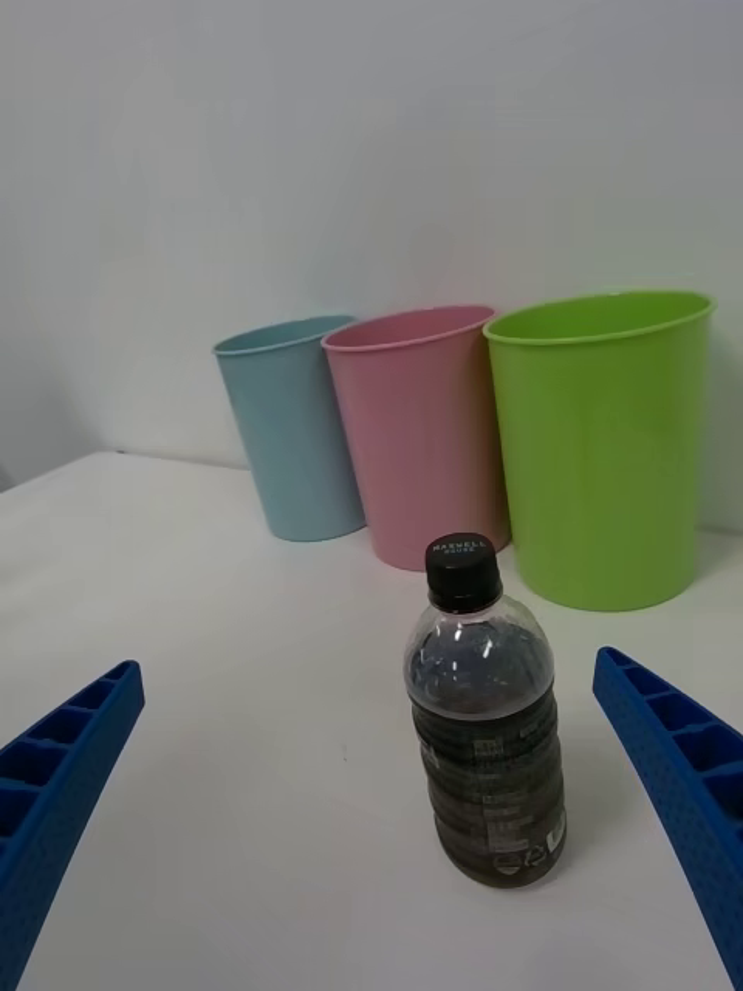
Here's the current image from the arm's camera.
Does the bottle fit in 8.5 cm of space side to side?

Yep.

At what distance from the camera does the bottle appear (centimeters)?

About 25.6 cm.

